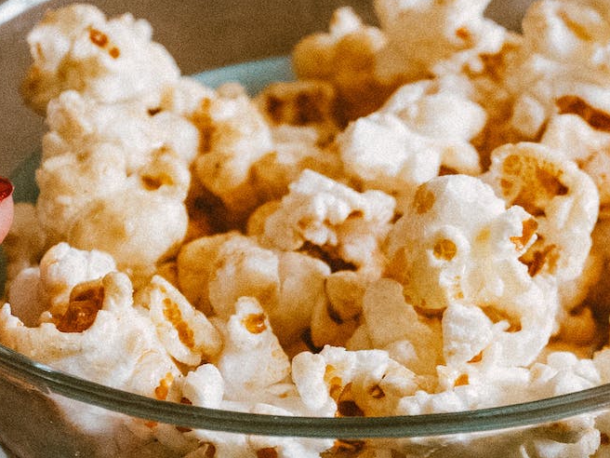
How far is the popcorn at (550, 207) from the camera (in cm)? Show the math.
Endpoints: (497, 148), (571, 304)
Real span ≈ 2.4 cm
Span in the image = √((571 - 497)² + (304 - 148)²) = 173 px
Focal length ≈ 1960 px
Distance from the camera = focal length · real span / span in the image = 1960 · 2.4 / 173 = 27.2 cm
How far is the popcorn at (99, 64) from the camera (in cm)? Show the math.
Endpoints: (22, 82), (180, 76)
Real span ≈ 2.4 cm
Span in the image = √((180 - 22)² + (82 - 76)²) = 158 px
Distance from the camera = focal length · real span / span in the image = 1960 · 2.4 / 158 = 29.8 cm
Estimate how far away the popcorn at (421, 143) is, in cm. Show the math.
Endpoints: (343, 164), (486, 113)
Real span ≈ 2.2 cm
Span in the image = √((486 - 343)² + (164 - 113)²) = 152 px
Distance from the camera = focal length · real span / span in the image = 1960 · 2.2 / 152 = 28.4 cm
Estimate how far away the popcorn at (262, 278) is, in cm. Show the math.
Endpoints: (180, 250), (315, 307)
Real span ≈ 2.0 cm
Span in the image = √((315 - 180)² + (307 - 250)²) = 147 px
Distance from the camera = focal length · real span / span in the image = 1960 · 2.0 / 147 = 26.7 cm
